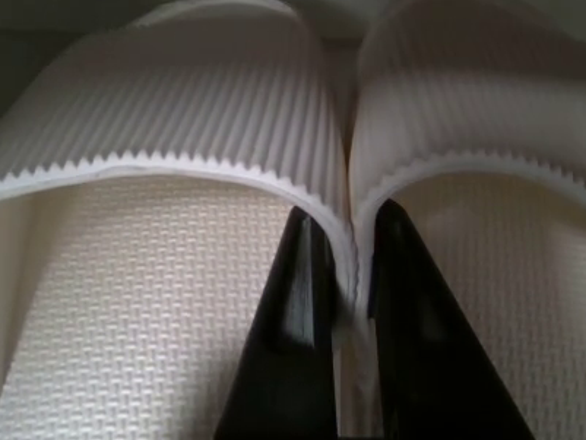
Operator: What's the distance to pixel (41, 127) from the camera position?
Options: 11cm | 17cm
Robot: 11cm
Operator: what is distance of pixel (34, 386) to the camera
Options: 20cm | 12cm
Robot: 12cm
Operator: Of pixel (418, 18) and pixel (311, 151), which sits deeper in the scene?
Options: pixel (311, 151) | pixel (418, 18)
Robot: pixel (418, 18)
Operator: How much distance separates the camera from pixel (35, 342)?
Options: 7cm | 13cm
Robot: 13cm
